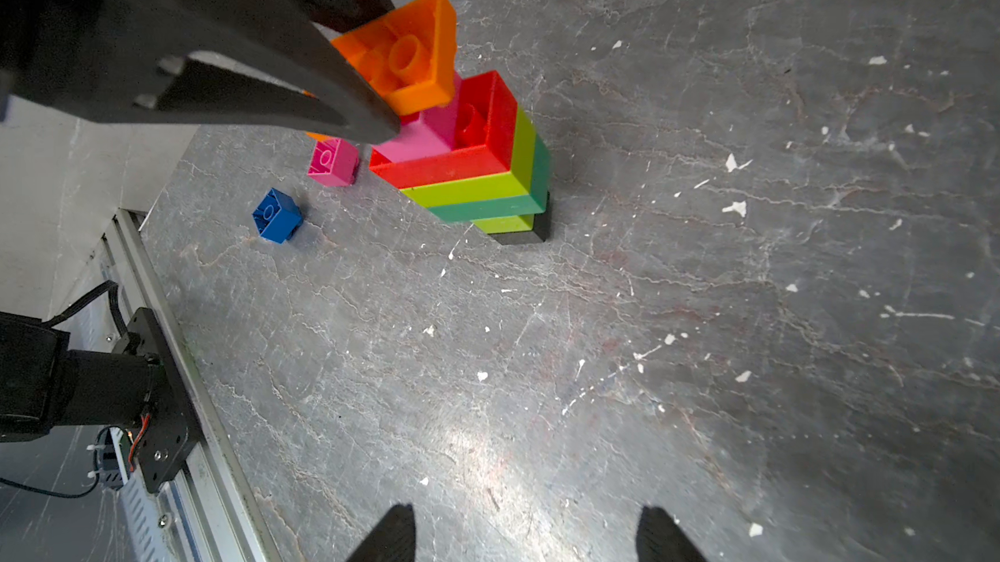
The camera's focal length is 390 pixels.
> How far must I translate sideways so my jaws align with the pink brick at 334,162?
Left by 16.7 cm
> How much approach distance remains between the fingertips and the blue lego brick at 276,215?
27.1 cm
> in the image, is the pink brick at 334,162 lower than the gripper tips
No
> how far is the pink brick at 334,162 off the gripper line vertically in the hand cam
Up by 4.0 cm
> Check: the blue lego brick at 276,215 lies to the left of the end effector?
Yes
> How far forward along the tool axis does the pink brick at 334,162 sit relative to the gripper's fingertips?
27.2 cm
